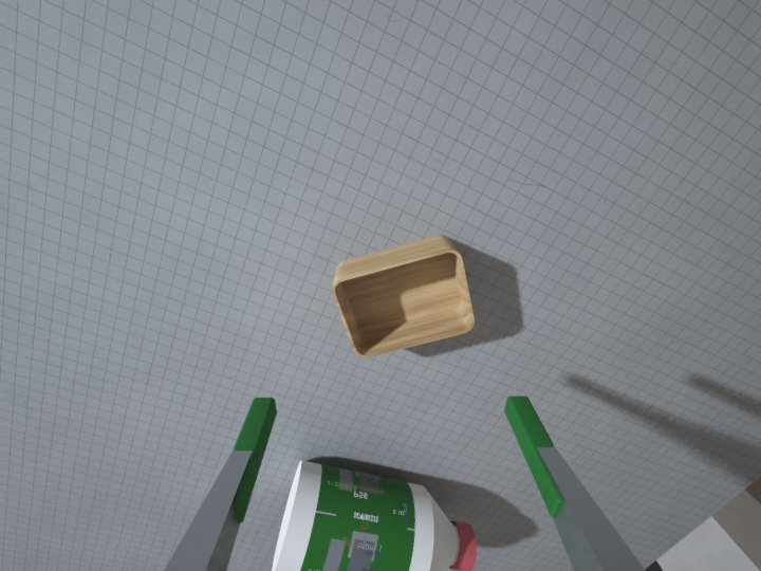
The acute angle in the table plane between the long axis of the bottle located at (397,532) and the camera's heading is 68 degrees.
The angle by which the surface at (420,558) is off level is 39 degrees.
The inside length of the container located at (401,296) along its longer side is 2.7 inches.
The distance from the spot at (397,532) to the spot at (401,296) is 6.2 inches.
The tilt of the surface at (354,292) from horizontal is 0 degrees.
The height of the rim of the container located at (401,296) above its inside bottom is 1.0 inches.
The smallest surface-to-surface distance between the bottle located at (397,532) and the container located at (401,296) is 4.1 inches.
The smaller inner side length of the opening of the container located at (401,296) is 1.9 inches.
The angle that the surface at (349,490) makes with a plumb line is 2 degrees.
